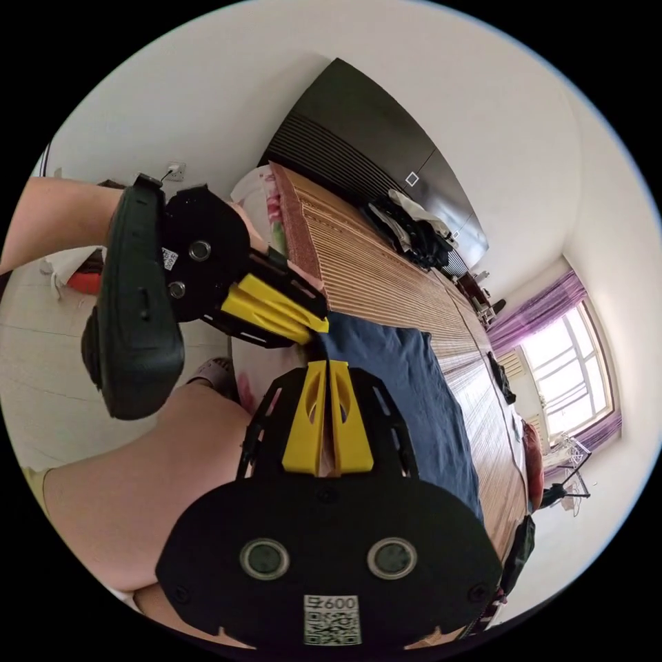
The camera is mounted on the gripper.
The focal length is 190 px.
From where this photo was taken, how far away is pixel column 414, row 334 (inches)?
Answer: Depth: 18.8 inches.
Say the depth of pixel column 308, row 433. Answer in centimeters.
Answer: Looks like 6.8 centimeters.
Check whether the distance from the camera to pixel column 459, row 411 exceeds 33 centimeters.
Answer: yep
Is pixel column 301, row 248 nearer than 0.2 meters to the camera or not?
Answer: nope
